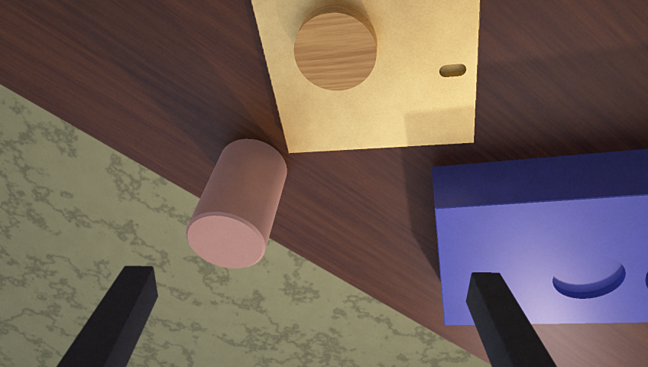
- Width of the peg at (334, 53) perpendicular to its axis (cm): 3.7
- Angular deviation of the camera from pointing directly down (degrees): 41
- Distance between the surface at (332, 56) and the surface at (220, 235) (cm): 10.0
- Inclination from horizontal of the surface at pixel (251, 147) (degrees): 90
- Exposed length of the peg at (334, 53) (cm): 1.0
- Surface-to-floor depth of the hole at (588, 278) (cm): 0.5
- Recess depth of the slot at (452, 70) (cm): 0.5
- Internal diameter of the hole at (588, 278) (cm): 3.6
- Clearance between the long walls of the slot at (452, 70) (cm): 0.6
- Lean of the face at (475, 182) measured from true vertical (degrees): 0
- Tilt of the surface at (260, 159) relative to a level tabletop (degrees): 90
